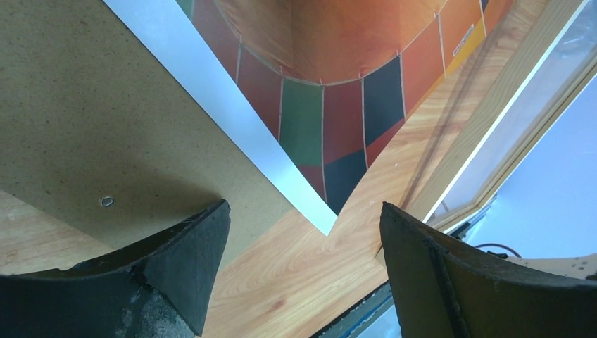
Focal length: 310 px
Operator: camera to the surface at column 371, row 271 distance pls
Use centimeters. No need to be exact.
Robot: About 40 cm
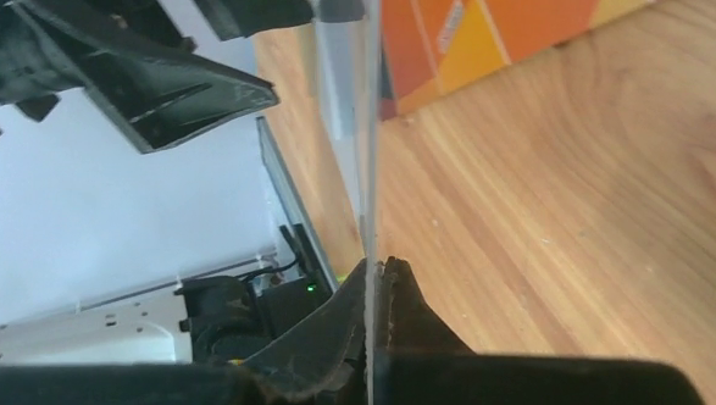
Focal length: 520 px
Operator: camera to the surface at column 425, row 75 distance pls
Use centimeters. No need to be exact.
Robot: About 22 cm
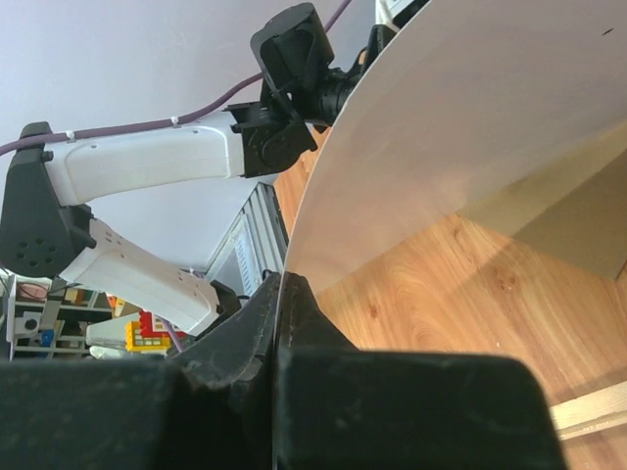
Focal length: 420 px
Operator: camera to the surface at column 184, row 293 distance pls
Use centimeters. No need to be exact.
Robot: About 51 cm
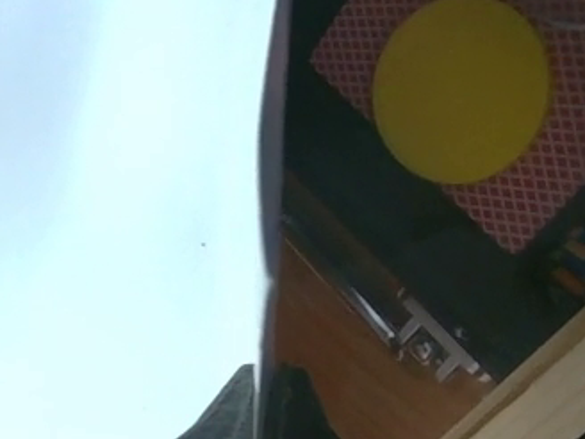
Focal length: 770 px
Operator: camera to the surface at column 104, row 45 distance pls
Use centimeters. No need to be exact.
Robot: About 27 cm
